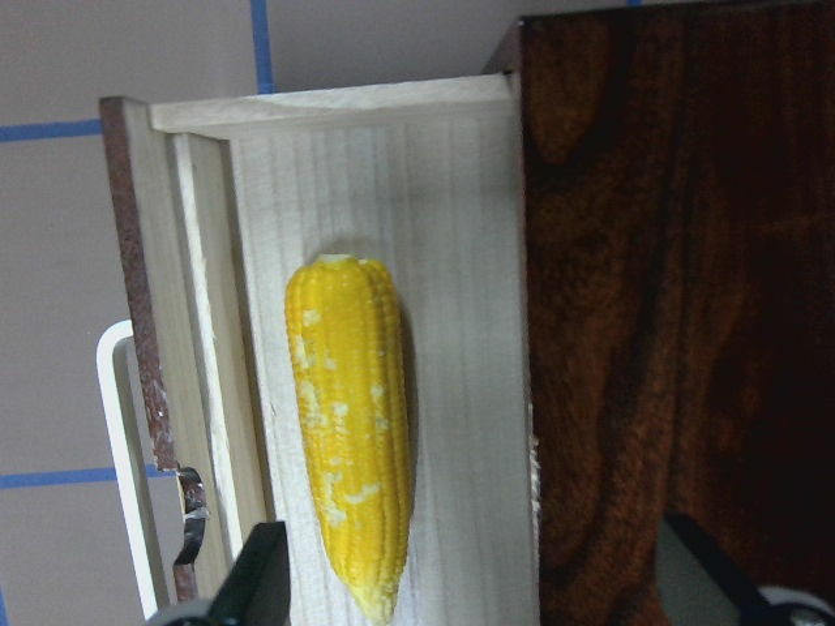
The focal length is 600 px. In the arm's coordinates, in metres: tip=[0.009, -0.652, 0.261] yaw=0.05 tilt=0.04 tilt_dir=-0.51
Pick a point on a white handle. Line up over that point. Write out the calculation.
White handle: pixel (111, 357)
Where the gripper would land: (437, 390)
Error right in the picture: about -0.144 m
Error up in the picture: about 0.028 m
Picture right, in the arm's axes = (cos(yaw), sin(yaw)) = (cos(0.05), sin(0.05)) = (0.999, 0.050)
Picture up, in the arm's axes = (-sin(yaw), cos(yaw)) = (-0.050, 0.999)
Move = error right * picture right + error up * picture up = -0.144 * (0.999, 0.050) + 0.028 * (-0.050, 0.999) = (-0.145, 0.021) m
Target = tip + move = (0.009, -0.652) + (-0.145, 0.021) = (-0.136, -0.631) m
Distance to move = sqrt((-0.145)^2 + 0.021^2) = 0.147 m
Lined up before the move (within 0.02 m)? 0.147 >= 0.02, so no
